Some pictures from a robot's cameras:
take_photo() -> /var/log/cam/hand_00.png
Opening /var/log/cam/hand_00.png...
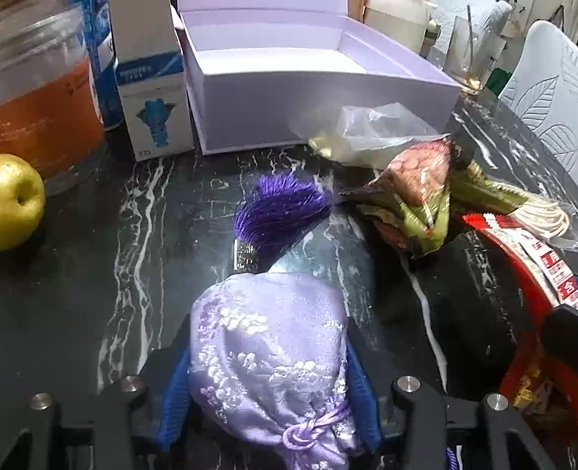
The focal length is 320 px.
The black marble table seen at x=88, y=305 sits twelve centimetres from the camera.
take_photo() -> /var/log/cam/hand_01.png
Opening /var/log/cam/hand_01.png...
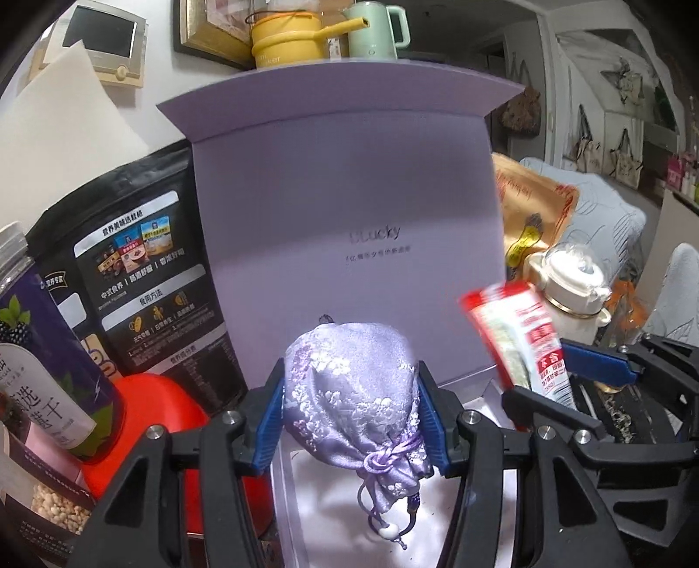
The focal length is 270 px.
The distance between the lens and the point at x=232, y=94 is ten centimetres.
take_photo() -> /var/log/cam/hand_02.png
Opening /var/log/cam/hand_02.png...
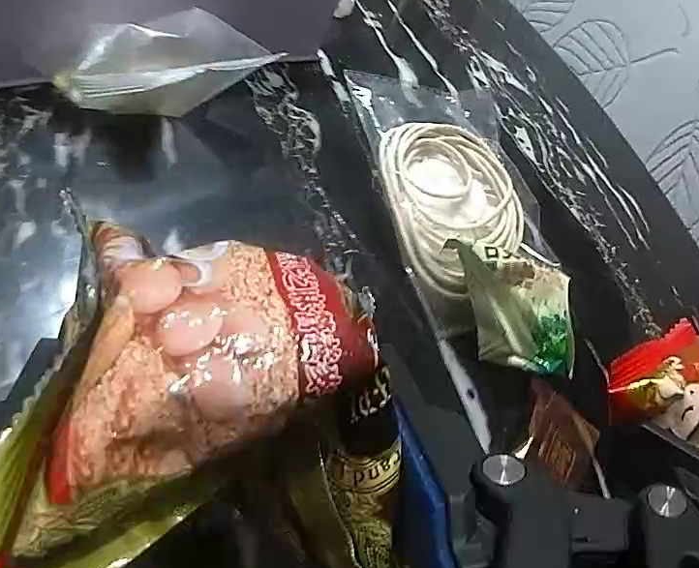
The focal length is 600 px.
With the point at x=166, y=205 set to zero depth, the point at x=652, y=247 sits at thirteen centimetres.
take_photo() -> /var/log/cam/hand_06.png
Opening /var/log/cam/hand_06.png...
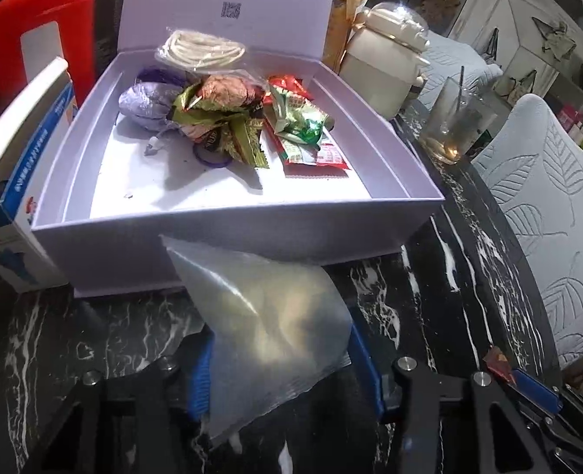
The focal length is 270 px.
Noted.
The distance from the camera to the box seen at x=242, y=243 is twelve centimetres.
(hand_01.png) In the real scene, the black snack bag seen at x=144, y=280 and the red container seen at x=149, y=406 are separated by eight centimetres, point to point.
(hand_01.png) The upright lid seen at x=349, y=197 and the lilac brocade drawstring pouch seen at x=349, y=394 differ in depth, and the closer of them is the lilac brocade drawstring pouch.
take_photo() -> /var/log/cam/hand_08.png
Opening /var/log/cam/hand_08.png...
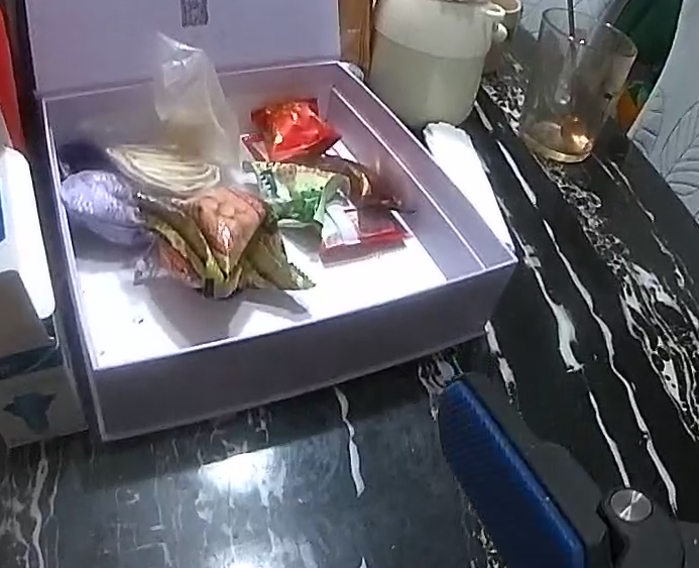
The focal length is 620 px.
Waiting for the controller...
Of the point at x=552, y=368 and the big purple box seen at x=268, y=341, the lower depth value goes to the big purple box seen at x=268, y=341.
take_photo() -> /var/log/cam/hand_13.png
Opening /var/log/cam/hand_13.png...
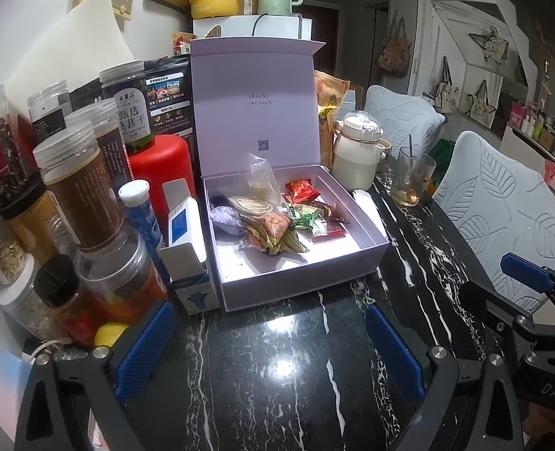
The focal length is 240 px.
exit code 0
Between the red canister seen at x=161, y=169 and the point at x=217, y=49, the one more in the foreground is the red canister seen at x=161, y=169.
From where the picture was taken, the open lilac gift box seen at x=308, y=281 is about twenty-eight centimetres away.
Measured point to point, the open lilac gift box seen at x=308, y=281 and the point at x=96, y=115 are twenty-nine centimetres apart.
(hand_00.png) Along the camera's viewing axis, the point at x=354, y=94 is twenty centimetres out.
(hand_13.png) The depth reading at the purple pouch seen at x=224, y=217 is thirty-four centimetres.
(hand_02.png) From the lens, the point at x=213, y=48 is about twenty-one centimetres away.
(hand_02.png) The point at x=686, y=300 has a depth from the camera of thirty-three centimetres.
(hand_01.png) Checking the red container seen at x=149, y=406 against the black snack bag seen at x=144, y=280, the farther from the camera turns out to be the black snack bag.
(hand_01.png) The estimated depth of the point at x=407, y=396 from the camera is nine centimetres.
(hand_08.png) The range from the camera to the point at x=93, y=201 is thirty-two centimetres.
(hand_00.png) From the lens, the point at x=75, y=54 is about thirteen centimetres away.
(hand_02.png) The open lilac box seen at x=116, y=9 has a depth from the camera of twenty-two centimetres.
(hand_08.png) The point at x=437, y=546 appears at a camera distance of twenty-seven centimetres.
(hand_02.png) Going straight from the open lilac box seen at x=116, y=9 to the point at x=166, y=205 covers nine centimetres.
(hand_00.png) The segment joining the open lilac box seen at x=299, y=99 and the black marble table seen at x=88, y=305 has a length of seventeen centimetres.
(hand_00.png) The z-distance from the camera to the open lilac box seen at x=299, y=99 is nineteen centimetres.
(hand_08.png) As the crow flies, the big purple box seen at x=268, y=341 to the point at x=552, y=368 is eighteen centimetres.
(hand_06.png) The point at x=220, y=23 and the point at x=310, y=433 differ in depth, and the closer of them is the point at x=310, y=433.
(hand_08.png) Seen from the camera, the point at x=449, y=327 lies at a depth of thirty-four centimetres.
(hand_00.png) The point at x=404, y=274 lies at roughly sixteen centimetres from the camera.
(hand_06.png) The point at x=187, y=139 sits twenty centimetres from the camera.
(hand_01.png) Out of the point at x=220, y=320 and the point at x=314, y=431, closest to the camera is the point at x=314, y=431.
